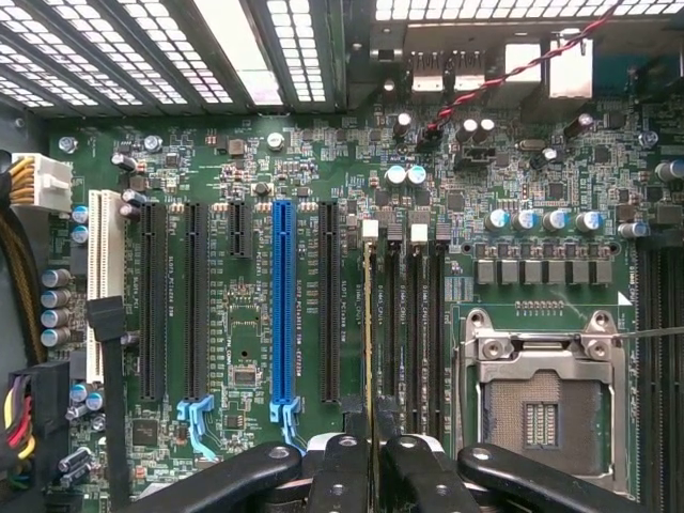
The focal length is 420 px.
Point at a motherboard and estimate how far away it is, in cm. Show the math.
Position in the image: (312, 269)
Opposite edges: (69, 312), (638, 297)
Span in pixels = sqrt((638 - 69)^2 + (312 - 297)^2) = 569 px
Actual span: about 26.4 cm
Depth = focal length * actual span / span in pixels = 420 * 26.4 / 569 = 19.5 cm
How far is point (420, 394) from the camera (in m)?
0.189
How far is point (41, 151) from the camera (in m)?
0.201
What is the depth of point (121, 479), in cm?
19.0
